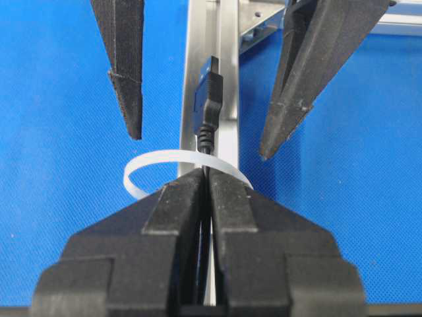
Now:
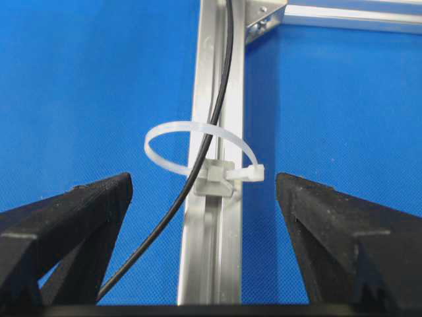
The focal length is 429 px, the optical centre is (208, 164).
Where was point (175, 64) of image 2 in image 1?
[161, 77]
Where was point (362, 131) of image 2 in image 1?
[373, 149]
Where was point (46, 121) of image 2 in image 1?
[16, 145]
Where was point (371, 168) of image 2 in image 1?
[384, 191]
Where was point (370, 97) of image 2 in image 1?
[380, 110]
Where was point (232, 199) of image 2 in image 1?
hidden
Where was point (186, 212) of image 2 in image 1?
hidden
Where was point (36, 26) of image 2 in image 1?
[7, 36]
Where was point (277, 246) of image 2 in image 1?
hidden
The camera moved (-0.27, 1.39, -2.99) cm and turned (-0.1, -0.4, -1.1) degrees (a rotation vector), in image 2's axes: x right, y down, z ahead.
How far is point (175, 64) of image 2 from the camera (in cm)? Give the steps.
Match in image 1: (161, 77)
Lens distortion: small
Corrected for the turn = (161, 77) rotated by (0.1, 0.4, 1.1) degrees = (166, 75)
Disparity in y = 75 - 64 = 11 px
Pixels from centre = 75 - 164 = -89 px
Depth = (focal length × move down - pixels from centre × move ahead) / disparity = (429 × 1.39 - (-89) × (-2.99)) / 11 = (596.31 - 266.11) / 11 = 330.2 / 11 = 30.0 cm
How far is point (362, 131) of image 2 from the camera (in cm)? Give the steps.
Match in image 1: (373, 149)
Lens distortion: small
Corrected for the turn = (373, 149) rotated by (0.1, 0.4, 1.1) degrees = (377, 151)
Disparity in y = 151 - 131 = 20 px
Pixels from centre = 151 - 164 = -13 px
Depth = (focal length × move down - pixels from centre × move ahead) / disparity = (429 × 1.39 - (-13) × (-2.99)) / 20 = (596.31 - 38.87) / 20 = 557.44 / 20 = 27.9 cm
